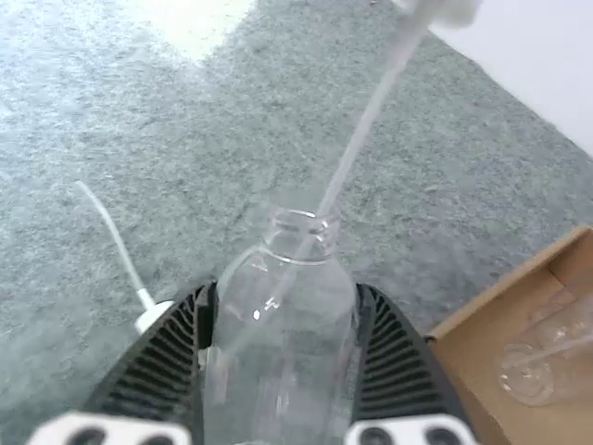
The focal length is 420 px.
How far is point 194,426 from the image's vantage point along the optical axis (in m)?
0.082

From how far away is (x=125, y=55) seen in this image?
37.3 cm

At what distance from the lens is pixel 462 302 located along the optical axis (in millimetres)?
286

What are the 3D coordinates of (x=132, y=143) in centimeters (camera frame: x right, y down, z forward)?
(-13.2, -6.1, 32.0)

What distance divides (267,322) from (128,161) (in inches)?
9.04

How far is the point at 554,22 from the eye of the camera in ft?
1.247

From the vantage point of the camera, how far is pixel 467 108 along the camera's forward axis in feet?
1.336

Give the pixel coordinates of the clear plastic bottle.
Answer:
(279, 316)

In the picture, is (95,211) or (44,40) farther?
(44,40)

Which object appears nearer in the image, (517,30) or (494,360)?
(494,360)

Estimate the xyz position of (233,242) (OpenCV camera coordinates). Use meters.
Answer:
(-0.049, 0.013, 0.285)

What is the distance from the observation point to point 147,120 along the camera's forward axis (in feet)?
1.098

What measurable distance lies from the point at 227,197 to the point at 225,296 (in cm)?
18.2

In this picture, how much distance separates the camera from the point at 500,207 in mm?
340

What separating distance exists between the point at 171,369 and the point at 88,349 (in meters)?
0.174

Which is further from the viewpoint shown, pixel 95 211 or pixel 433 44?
pixel 433 44

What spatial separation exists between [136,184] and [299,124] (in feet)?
0.463

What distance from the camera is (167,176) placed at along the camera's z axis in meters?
0.307
